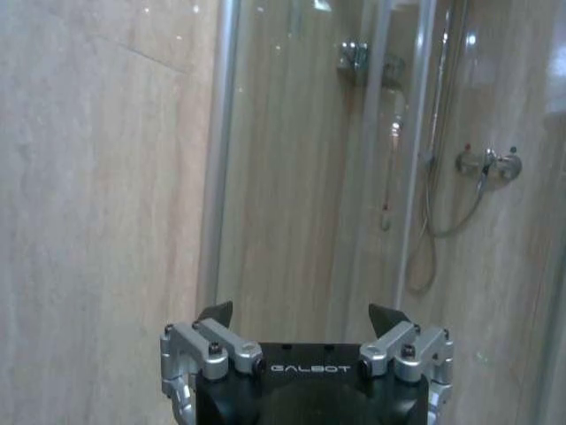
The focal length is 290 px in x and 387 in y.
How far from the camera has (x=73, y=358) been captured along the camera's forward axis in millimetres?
496

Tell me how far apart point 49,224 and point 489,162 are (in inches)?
50.88

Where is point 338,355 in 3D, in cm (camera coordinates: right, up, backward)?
(2.3, -4.7, -12.8)

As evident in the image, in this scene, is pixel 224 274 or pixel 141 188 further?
pixel 224 274

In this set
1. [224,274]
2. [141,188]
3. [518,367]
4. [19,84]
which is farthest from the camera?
[518,367]

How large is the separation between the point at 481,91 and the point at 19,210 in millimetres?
1393

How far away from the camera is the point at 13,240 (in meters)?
0.417

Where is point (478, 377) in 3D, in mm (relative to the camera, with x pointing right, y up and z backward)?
(705, -448, -1052)

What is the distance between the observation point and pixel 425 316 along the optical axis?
1147 mm

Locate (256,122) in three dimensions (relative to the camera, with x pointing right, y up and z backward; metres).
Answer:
(-0.072, 0.160, -0.655)

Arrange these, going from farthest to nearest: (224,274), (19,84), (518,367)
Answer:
1. (518,367)
2. (224,274)
3. (19,84)

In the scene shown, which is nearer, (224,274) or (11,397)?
(11,397)

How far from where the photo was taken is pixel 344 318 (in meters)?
0.530

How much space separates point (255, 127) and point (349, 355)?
574 mm

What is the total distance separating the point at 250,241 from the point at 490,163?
3.105 feet

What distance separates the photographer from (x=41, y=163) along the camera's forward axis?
1.419ft

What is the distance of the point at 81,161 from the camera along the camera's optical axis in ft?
1.560

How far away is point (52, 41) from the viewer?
0.429m

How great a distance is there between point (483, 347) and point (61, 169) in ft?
4.289

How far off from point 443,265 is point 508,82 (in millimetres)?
566

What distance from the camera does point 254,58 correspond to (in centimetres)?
65.5

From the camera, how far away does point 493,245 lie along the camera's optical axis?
106.0 centimetres

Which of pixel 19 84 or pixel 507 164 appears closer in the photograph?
pixel 19 84
